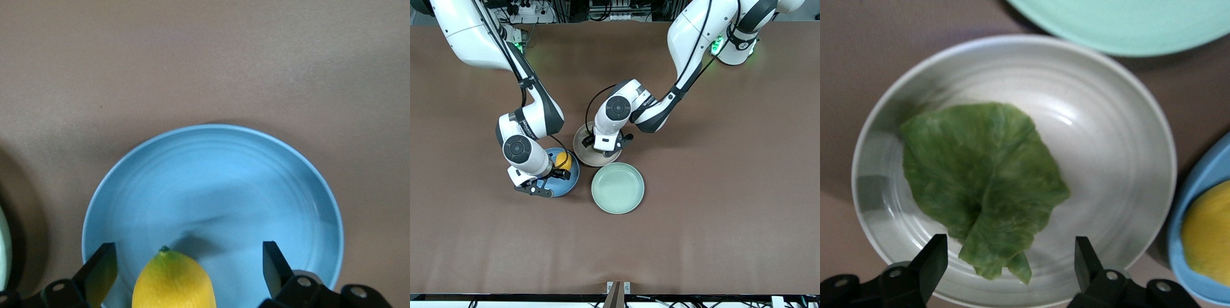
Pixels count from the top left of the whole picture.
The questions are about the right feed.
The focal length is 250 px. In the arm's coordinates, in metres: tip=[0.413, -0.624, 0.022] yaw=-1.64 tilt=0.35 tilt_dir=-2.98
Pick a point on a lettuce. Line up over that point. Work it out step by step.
Lettuce: at (983, 183)
Going straight down, the gripper lands at: (1010, 238)
Gap right in the picture ≈ -0.015 m
Gap up in the picture ≈ 0.045 m
Picture right, in the arm's axes = (cos(yaw), sin(yaw)) = (cos(-1.64), sin(-1.64)) = (-0.069, -0.998)
Picture up, in the arm's axes = (-sin(yaw), cos(yaw)) = (0.998, -0.069)
Move = gap right × picture right + gap up × picture up = -0.015 × (-0.069, -0.998) + 0.045 × (0.998, -0.069) = (0.046, 0.012) m
New position = tip + move = (0.413, -0.624) + (0.046, 0.012) = (0.459, -0.612) m
Distance to move = √(0.046² + 0.012²) = 0.048 m
Lined up already (within 0.02 m)? 0.048 ≥ 0.02, so no
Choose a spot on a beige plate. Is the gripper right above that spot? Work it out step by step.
Beige plate: at (1108, 147)
Going straight down, the gripper lands at: (1010, 238)
Gap right in the picture ≈ 0.069 m
Gap up in the picture ≈ 0.060 m
Picture right, in the arm's axes = (cos(yaw), sin(yaw)) = (cos(-1.64), sin(-1.64)) = (-0.069, -0.998)
Picture up, in the arm's axes = (-sin(yaw), cos(yaw)) = (0.998, -0.069)
Move = gap right × picture right + gap up × picture up = 0.069 × (-0.069, -0.998) + 0.060 × (0.998, -0.069) = (0.055, -0.073) m
New position = tip + move = (0.413, -0.624) + (0.055, -0.073) = (0.468, -0.697) m
Distance to move = √(0.055² + (-0.073)²) = 0.091 m
Lined up (within 0.02 m)? 0.091 ≥ 0.02, so no
